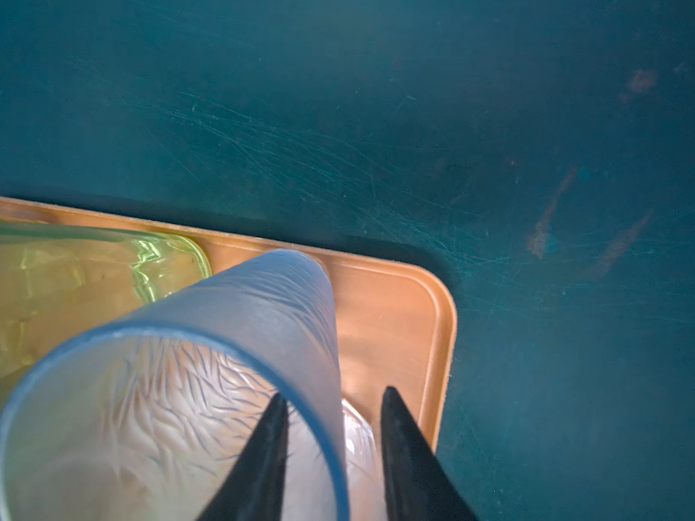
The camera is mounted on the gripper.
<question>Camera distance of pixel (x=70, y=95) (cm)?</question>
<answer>19.1 centimetres</answer>
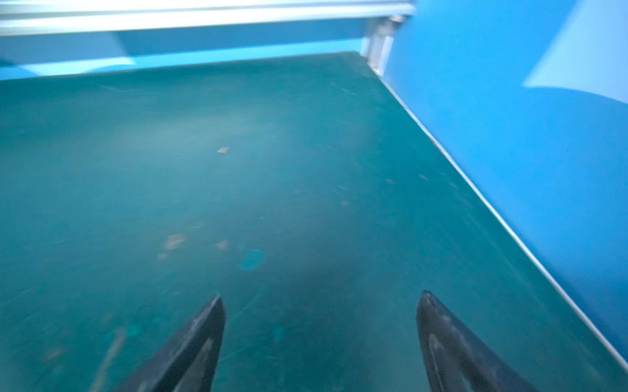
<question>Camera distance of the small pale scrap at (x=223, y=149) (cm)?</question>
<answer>25.3 centimetres</answer>
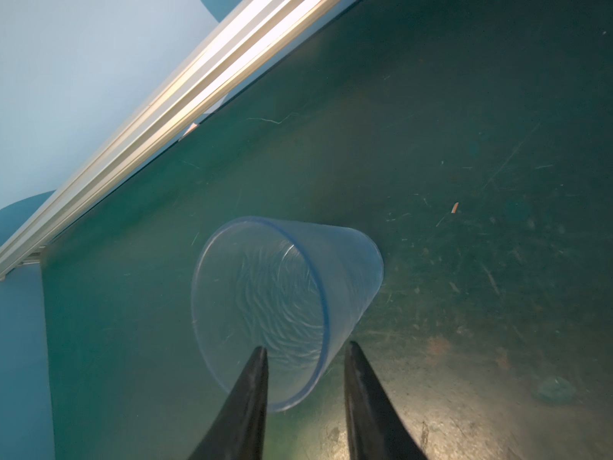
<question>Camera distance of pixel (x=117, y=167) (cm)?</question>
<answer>30.8 centimetres</answer>
